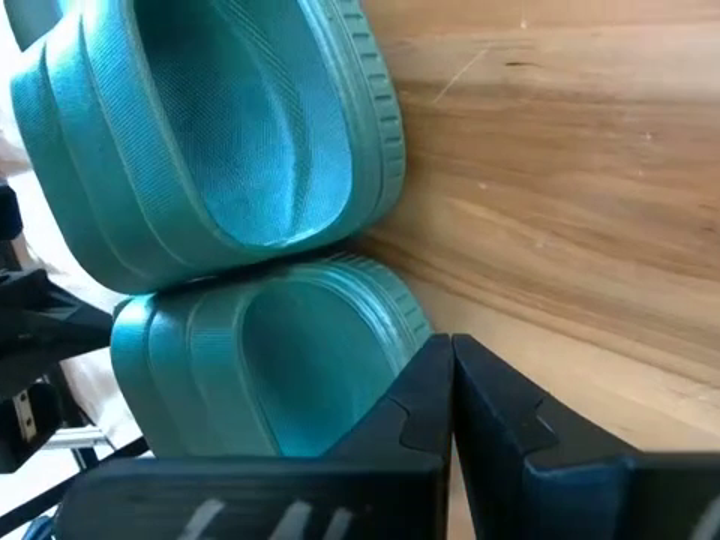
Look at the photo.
the surface at (x=563, y=162) range from camera: 114 millimetres
viewer distance to the surface at (x=512, y=440): 61 millimetres
the surface at (x=497, y=269) depth from viewpoint: 138 millimetres
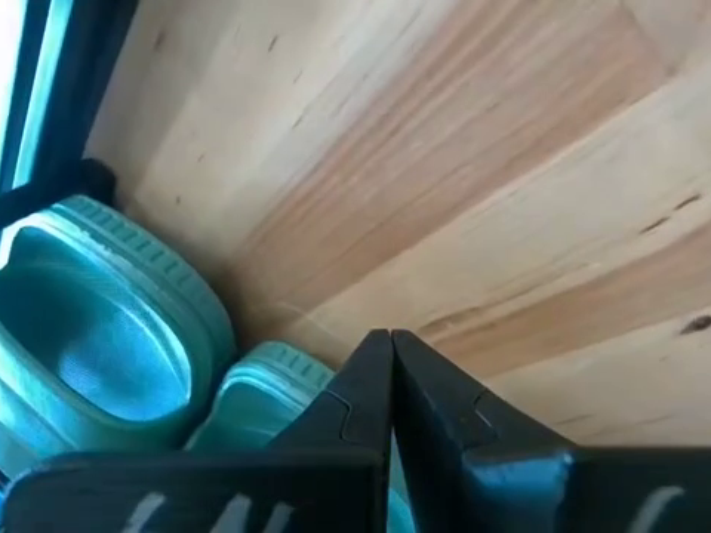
the surface at (x=698, y=30) range from camera: 79 millimetres
viewer distance to the surface at (x=643, y=271): 103 millimetres
the surface at (x=708, y=91) depth from viewpoint: 83 millimetres
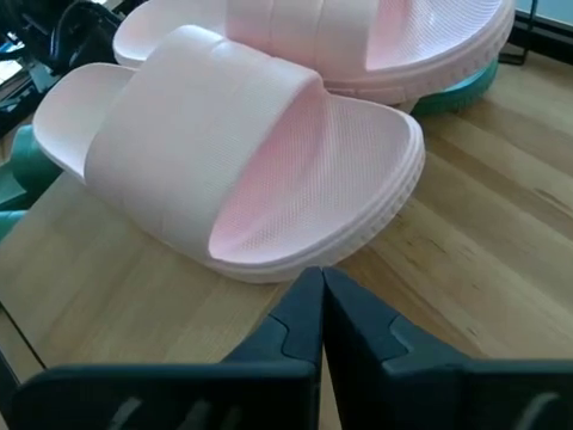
the surface at (x=535, y=198) range from camera: 294 millimetres
viewer distance to the surface at (x=302, y=34): 175 millimetres
the surface at (x=463, y=41) depth from viewpoint: 161 millimetres
